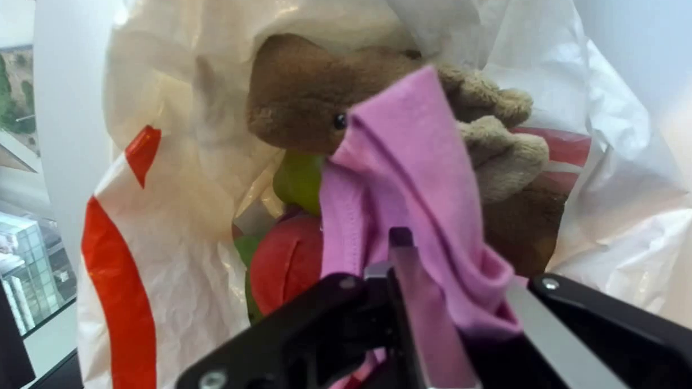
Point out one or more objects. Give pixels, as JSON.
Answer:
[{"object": "bag", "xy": [184, 291]}]

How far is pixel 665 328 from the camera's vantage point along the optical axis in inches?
4.00

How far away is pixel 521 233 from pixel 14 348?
3.571 feet

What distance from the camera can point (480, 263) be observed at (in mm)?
105

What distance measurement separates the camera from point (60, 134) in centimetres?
41.0

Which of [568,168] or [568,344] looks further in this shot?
[568,168]

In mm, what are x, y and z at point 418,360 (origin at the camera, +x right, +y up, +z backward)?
(14, -32, -81)

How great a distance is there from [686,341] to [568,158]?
0.374 feet

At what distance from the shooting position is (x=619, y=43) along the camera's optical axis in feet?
0.700

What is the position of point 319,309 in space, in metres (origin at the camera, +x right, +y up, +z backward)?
(-0.006, -0.029, -0.103)

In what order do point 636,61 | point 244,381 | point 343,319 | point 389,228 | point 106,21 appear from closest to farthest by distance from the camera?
point 244,381, point 343,319, point 389,228, point 636,61, point 106,21

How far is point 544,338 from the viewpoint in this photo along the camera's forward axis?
0.089m

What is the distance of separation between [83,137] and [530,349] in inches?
17.22

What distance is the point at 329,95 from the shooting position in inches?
7.10

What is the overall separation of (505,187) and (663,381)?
0.277 ft

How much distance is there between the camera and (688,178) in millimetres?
227

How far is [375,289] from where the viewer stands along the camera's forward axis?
0.410 ft

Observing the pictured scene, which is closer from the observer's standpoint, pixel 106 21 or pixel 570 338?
pixel 570 338
